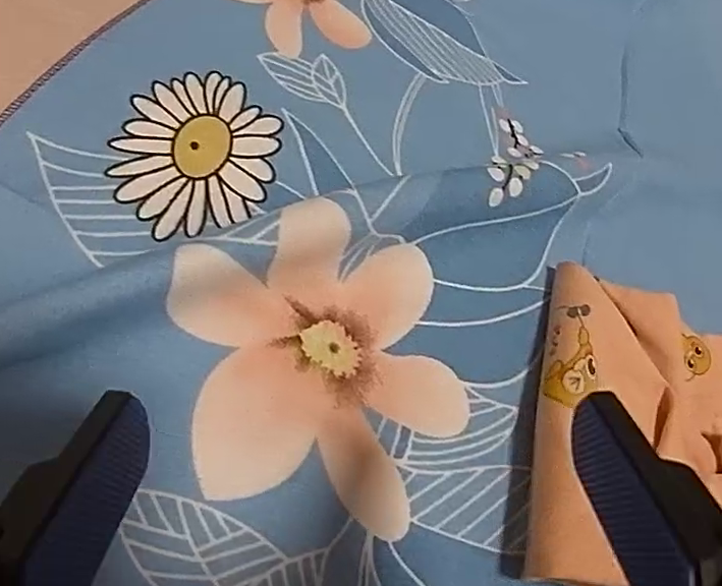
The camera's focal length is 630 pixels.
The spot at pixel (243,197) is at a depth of 20.1 centimetres.
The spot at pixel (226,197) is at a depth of 19.8 centimetres.
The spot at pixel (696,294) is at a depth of 30.9 centimetres.
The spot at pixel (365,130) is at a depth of 24.2 centimetres.
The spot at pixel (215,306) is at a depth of 17.4 centimetres.
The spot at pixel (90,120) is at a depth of 18.1 centimetres.
